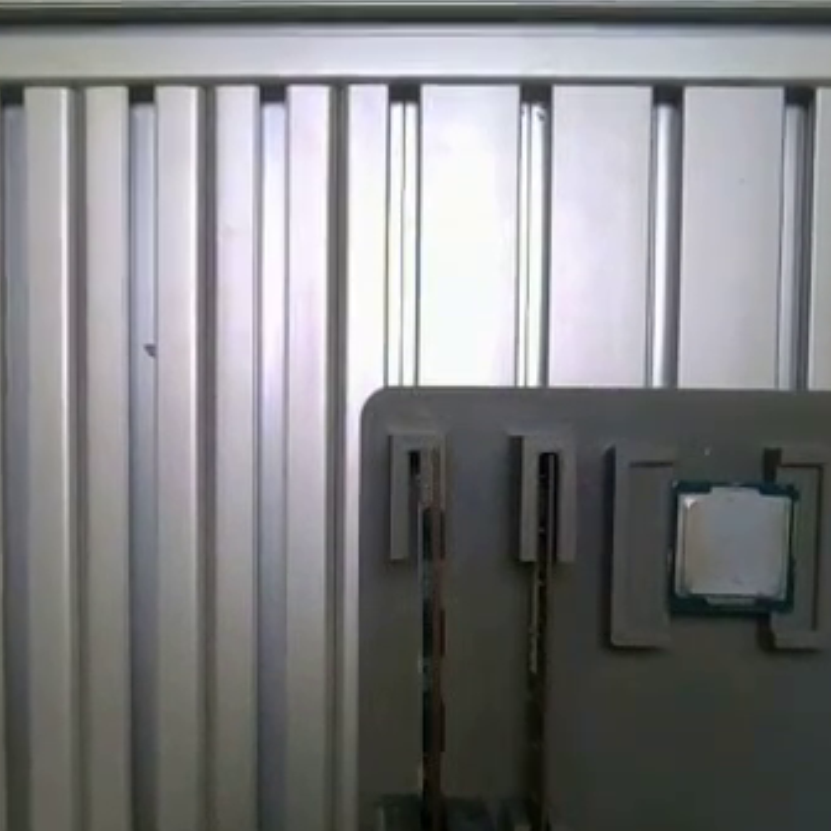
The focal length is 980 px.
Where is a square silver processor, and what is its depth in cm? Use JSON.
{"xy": [735, 528], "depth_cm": 27.7}
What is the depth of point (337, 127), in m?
0.293
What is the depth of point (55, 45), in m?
0.292
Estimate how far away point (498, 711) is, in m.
0.293
